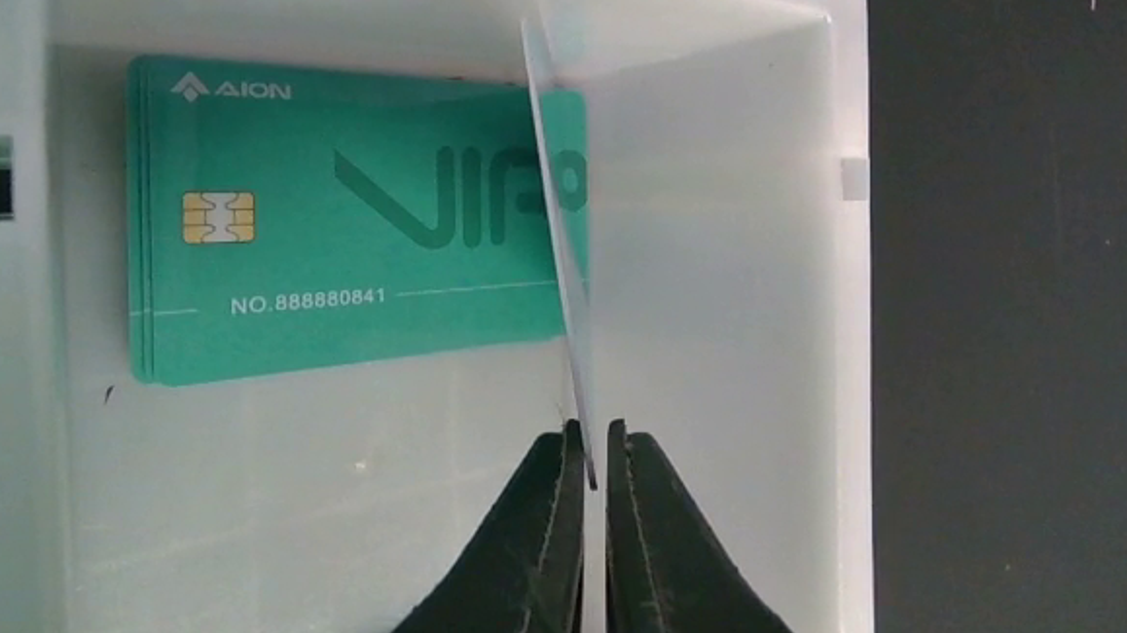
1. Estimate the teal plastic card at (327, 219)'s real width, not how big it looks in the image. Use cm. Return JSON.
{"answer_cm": 5.3}
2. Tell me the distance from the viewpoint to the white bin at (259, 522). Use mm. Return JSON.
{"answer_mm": 141}
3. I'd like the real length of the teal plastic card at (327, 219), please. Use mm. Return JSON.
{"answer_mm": 78}
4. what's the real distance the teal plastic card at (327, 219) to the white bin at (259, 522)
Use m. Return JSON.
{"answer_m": 0.058}
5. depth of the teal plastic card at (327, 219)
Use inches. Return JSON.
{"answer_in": 5.5}
